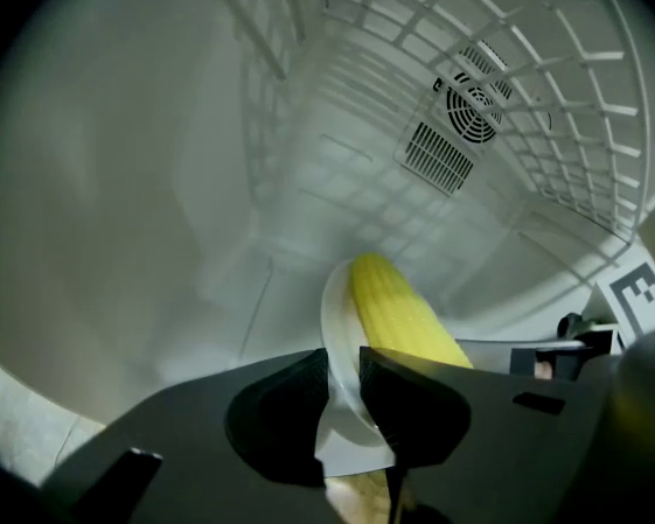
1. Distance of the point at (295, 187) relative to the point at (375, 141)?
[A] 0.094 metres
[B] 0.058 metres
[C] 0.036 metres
A
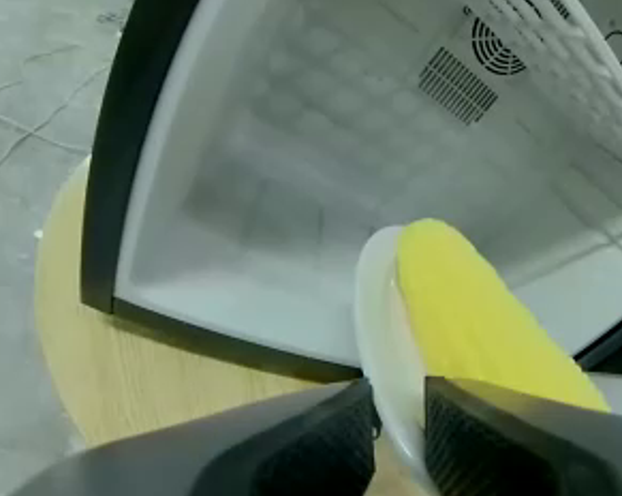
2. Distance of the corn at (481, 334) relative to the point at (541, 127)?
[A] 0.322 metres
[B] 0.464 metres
A
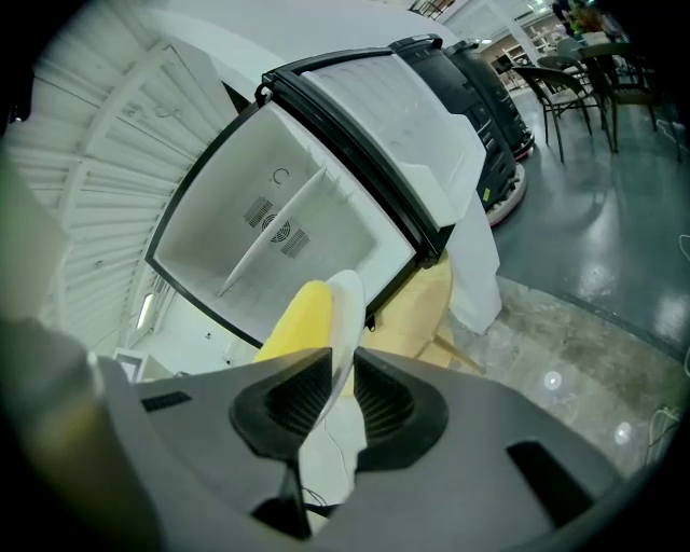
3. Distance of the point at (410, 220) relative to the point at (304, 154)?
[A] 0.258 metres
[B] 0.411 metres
A
